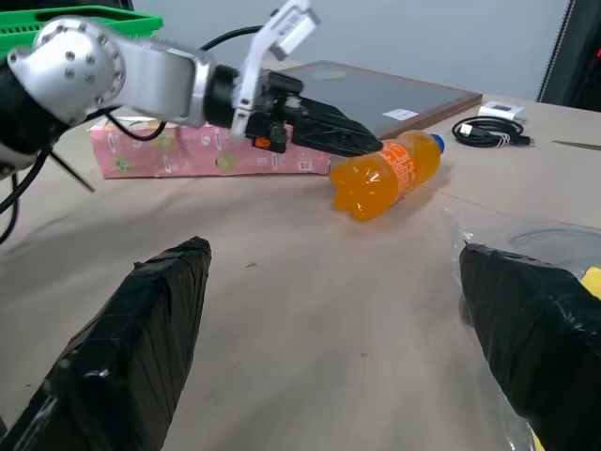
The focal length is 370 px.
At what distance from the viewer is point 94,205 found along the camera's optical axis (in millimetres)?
380

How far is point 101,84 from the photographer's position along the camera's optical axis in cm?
25.4

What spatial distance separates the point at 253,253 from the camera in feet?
1.011

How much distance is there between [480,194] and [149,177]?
36.0 centimetres

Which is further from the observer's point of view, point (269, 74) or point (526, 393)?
point (269, 74)

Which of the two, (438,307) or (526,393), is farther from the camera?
(438,307)

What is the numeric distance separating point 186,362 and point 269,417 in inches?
5.27

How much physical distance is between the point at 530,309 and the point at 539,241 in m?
0.279

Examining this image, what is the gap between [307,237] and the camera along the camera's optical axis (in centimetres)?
32.5

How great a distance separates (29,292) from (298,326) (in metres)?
0.211

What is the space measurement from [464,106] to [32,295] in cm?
59.1

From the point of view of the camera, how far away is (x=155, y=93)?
273 mm

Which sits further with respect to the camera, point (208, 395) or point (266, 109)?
point (266, 109)

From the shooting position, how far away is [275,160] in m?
0.409

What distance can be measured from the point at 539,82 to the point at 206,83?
0.713 metres

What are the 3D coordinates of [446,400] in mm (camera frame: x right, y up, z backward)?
(80, -94, -200)

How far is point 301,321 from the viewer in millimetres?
247

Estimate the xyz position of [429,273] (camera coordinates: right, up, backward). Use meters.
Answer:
(0.100, -0.035, -0.281)

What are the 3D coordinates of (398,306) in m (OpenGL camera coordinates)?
(0.069, -0.055, -0.255)

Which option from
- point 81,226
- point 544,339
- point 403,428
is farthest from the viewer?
point 81,226

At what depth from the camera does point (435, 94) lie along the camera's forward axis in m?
0.602

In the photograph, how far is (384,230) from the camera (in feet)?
1.075

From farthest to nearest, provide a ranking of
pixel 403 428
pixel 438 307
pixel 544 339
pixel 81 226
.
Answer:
pixel 81 226 → pixel 438 307 → pixel 403 428 → pixel 544 339
